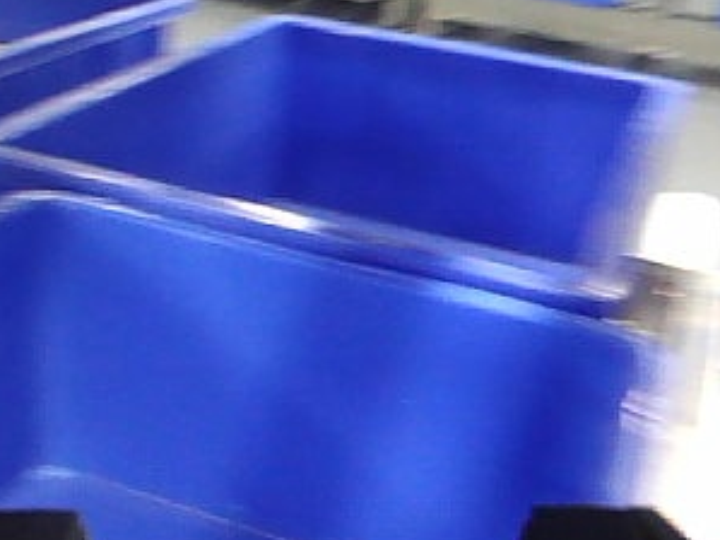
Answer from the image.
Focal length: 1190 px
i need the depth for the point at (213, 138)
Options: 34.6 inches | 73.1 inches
34.6 inches
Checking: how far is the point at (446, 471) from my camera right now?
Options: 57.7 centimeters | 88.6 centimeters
57.7 centimeters
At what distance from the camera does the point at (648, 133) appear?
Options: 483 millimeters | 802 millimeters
802 millimeters
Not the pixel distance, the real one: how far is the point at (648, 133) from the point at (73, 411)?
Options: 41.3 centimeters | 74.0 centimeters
41.3 centimeters
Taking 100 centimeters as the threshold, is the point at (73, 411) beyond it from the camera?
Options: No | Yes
No
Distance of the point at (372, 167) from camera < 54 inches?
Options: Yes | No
Yes
